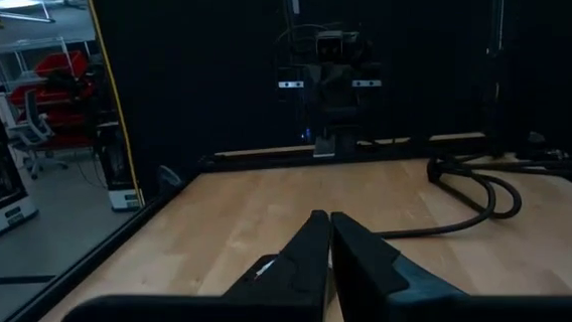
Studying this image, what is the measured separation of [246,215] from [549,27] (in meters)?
0.784

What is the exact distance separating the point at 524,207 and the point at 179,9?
1207 millimetres

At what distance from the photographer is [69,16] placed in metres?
3.536

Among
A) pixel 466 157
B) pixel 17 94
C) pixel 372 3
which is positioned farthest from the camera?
pixel 17 94

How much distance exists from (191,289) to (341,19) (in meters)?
0.965

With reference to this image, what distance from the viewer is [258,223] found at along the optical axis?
545mm

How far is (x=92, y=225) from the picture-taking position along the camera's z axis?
2554 mm

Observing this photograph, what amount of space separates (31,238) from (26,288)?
70.2 cm

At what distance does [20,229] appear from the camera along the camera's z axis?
2.626 metres

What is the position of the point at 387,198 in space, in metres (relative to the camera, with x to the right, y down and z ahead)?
(0.181, 0.067, 0.574)

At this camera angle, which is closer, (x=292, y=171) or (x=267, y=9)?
(x=292, y=171)

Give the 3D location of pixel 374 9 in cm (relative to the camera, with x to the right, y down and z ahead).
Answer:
(28.4, -48.6, 104.4)

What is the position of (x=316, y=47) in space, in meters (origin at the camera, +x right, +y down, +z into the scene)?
(0.053, -0.192, 0.556)

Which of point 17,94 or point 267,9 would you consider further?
point 17,94

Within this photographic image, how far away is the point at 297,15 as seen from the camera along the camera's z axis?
1.107 metres

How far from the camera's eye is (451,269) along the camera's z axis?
37.7cm

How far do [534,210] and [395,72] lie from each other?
0.704 meters

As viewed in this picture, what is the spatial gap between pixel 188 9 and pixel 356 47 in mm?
872

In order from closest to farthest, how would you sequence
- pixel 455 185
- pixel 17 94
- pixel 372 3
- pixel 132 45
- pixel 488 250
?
pixel 488 250
pixel 455 185
pixel 372 3
pixel 132 45
pixel 17 94

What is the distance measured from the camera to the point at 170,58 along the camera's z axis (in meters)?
1.261

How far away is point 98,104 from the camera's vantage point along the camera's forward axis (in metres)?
2.424

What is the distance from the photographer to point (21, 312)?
381 millimetres

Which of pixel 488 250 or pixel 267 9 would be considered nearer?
pixel 488 250
